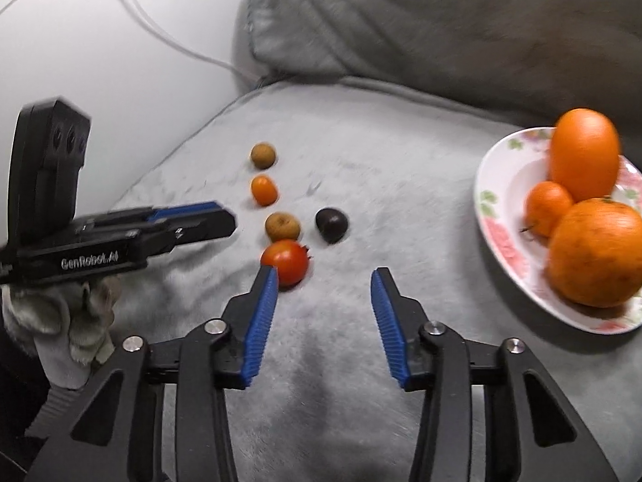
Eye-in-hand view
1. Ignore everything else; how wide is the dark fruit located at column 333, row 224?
Around 0.022 m.
